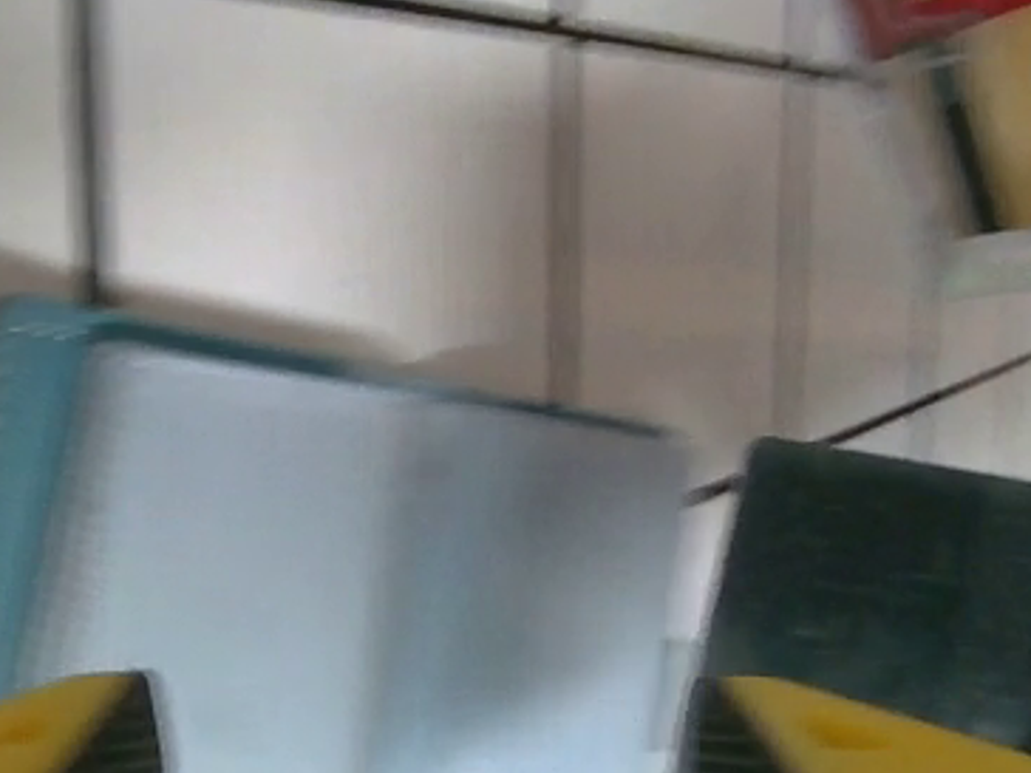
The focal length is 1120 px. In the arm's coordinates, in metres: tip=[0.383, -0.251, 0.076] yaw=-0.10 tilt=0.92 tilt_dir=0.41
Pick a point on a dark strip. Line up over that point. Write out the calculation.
Dark strip: pixel (930, 400)
Going straight down, the gripper lands at: (83, 600)
Error right in the picture: about 0.317 m
Error up in the picture: about -0.010 m (as if seen from straight overhead; perspective puts the point's pixel above the landing spot)
Picture right, in the arm's axes = (cos(yaw), sin(yaw)) = (cos(-0.10), sin(-0.10)) = (0.995, -0.100)
Picture up, in the arm's axes = (-sin(yaw), cos(yaw)) = (0.100, 0.995)
Move = error right * picture right + error up * picture up = 0.317 * (0.995, -0.100) + (-0.010) * (0.100, 0.995) = (0.314, -0.042) m
New position = tip + move = (0.383, -0.251) + (0.314, -0.042) = (0.697, -0.293) m
Distance to move = sqrt(0.314^2 + (-0.042)^2) = 0.317 m
Lined up to begin with (within 0.02 m)? 0.317 >= 0.02, so no
